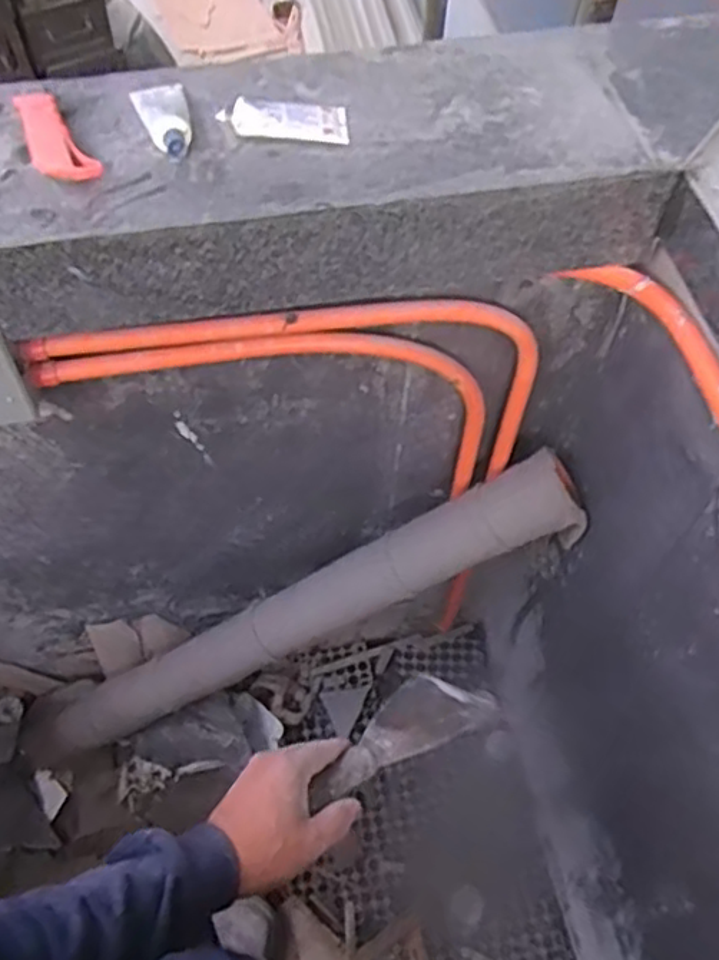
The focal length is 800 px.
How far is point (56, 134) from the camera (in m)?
0.643
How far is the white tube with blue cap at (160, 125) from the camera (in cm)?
65.8
